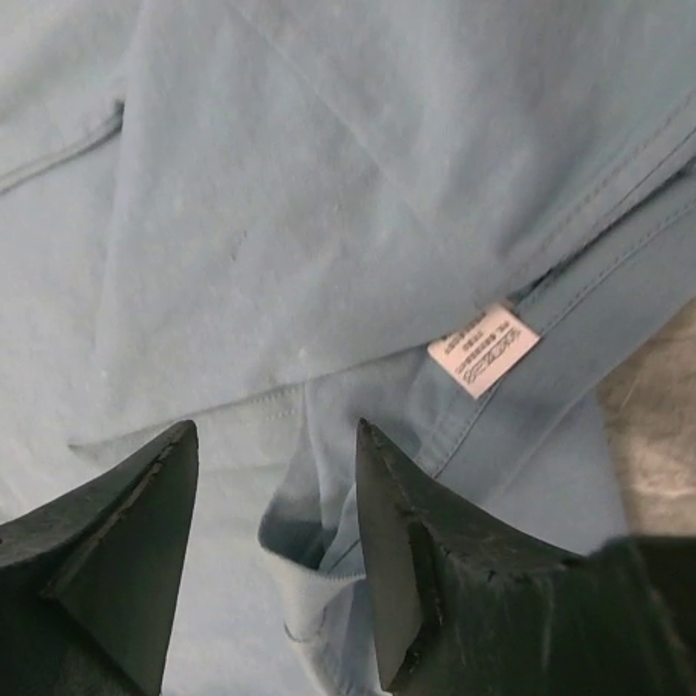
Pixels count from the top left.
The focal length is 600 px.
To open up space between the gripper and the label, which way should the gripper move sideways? left
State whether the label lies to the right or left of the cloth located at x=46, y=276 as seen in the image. right
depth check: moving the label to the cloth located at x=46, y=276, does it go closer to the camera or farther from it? farther
